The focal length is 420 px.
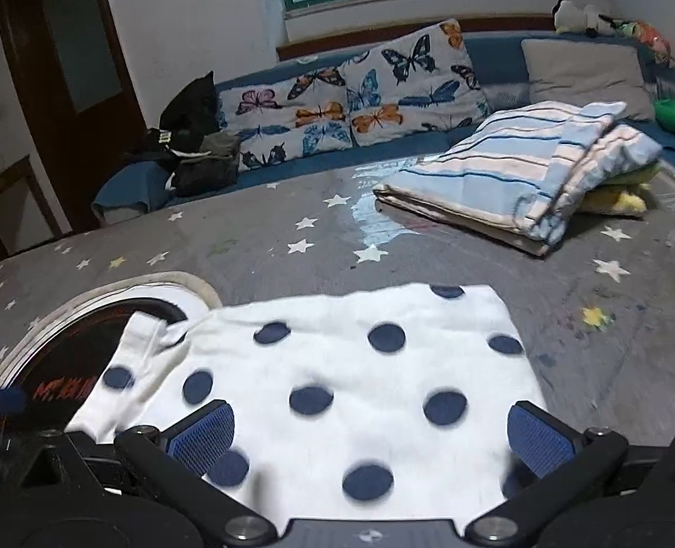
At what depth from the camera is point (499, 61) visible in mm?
1639

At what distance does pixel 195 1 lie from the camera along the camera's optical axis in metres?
1.73

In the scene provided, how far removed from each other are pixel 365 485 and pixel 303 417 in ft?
0.15

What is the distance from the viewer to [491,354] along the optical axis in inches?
7.85

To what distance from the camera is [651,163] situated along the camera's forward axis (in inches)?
11.56

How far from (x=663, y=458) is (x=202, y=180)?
162.1 cm

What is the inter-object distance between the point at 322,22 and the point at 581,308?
8.106ft

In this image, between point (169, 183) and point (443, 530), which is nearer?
point (443, 530)

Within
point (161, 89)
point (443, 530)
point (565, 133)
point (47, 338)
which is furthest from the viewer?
point (161, 89)

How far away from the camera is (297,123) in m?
1.71

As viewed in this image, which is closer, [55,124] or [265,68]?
[265,68]

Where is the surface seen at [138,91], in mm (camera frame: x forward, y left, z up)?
(1975, 1098, 1003)

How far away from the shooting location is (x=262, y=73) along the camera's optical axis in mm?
1802

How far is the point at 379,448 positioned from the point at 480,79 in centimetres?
189.4

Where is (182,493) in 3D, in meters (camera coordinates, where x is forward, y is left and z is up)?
(0.063, 0.028, -0.038)

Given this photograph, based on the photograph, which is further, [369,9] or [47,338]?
[369,9]

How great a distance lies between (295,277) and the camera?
34.9cm

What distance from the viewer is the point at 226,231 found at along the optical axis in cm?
45.9

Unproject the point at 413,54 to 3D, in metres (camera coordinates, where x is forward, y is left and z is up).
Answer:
(1.620, -0.305, 0.947)

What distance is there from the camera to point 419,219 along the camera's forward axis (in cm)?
38.1

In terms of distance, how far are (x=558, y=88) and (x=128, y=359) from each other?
1.92m

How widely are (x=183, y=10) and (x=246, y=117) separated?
753 millimetres

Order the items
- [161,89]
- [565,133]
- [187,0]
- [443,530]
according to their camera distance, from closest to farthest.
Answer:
[443,530] → [565,133] → [187,0] → [161,89]
